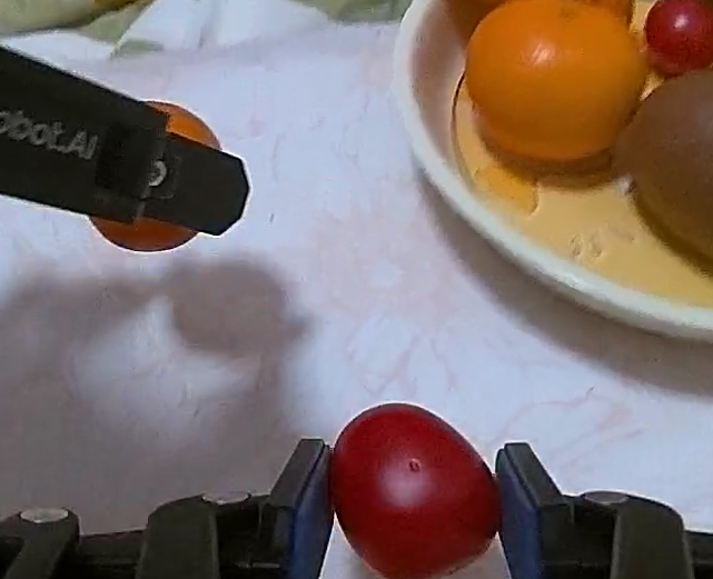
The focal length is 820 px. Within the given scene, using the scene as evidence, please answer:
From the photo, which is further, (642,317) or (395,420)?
(642,317)

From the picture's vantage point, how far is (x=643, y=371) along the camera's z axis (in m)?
0.223

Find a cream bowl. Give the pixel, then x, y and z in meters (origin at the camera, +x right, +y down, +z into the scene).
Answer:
[432, 105], at (0.024, -0.058, 0.258)

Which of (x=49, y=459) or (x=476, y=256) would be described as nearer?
(x=49, y=459)

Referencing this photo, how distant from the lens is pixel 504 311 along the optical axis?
238 mm

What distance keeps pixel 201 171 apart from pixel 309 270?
10.9cm

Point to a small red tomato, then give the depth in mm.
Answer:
[684, 32], 272 mm

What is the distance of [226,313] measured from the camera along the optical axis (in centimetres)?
24.4

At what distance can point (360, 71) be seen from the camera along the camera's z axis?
30.3 cm

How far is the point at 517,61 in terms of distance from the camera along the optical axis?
23.9 cm

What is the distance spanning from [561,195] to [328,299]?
80mm

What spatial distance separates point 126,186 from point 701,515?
163 millimetres

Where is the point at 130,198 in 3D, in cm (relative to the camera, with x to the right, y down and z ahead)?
(-3.2, -1.3, 11.5)

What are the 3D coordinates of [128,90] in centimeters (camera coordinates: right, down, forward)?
(-9.0, -7.7, 31.1)

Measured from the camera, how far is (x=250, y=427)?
0.222 m

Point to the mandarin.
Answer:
[148, 235]

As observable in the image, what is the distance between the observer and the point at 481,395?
223 millimetres

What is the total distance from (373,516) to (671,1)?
23.3 centimetres

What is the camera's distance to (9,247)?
0.266 metres
